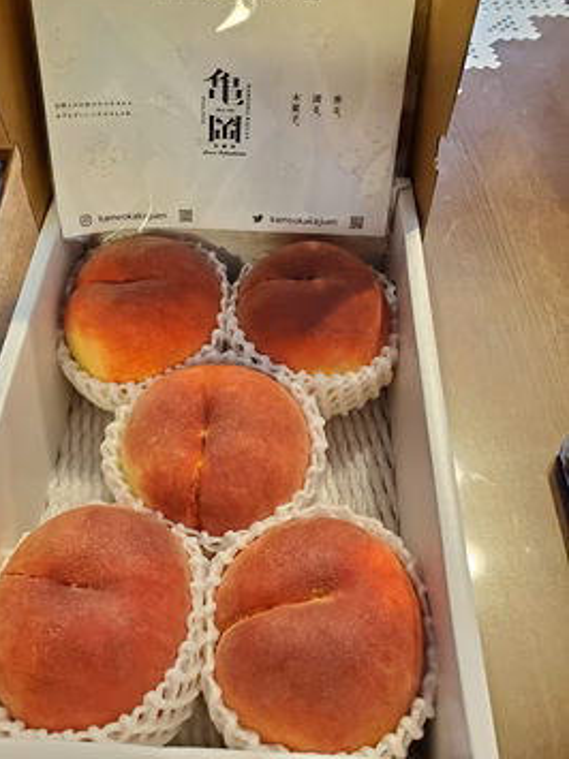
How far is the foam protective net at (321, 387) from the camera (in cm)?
40.4
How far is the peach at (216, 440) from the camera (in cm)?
33.2
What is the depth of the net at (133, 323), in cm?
40.7
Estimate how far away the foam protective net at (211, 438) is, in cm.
34.7
